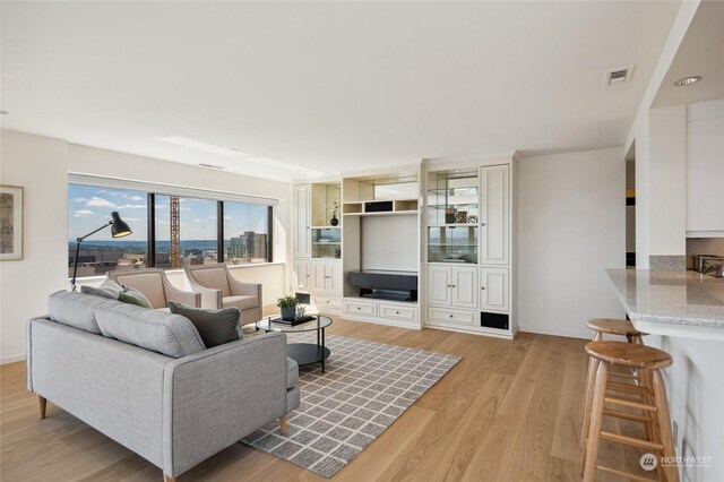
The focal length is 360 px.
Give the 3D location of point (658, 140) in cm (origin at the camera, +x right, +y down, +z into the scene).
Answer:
(212, -71, 257)

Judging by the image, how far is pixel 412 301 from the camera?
5.33 meters

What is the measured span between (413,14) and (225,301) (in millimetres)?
4076

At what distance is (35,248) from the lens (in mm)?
3816

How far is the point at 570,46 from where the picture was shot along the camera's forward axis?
81.2 inches

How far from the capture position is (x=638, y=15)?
177cm

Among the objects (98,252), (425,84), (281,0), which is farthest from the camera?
(98,252)

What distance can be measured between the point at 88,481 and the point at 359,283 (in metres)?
4.09

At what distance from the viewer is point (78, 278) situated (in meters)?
4.33

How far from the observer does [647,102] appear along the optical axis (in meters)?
2.64

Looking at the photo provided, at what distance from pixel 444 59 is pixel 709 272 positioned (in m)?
2.47

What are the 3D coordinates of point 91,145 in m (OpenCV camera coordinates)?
(-3.20, -1.13, 4.25)

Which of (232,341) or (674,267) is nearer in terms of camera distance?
(232,341)

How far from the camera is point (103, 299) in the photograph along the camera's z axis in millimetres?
2414

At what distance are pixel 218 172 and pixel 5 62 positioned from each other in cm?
353

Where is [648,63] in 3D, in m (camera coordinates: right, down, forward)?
(1.80, -1.11, 2.26)

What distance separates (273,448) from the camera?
222 cm

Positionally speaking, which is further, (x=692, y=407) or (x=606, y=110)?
(x=606, y=110)

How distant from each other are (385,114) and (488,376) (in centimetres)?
261

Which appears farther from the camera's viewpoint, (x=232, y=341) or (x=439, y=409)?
(x=439, y=409)

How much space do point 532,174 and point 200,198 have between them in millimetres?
4945

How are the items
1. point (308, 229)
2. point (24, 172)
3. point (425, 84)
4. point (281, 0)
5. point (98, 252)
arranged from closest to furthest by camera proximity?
point (281, 0), point (425, 84), point (24, 172), point (98, 252), point (308, 229)

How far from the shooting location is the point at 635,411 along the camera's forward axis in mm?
2699
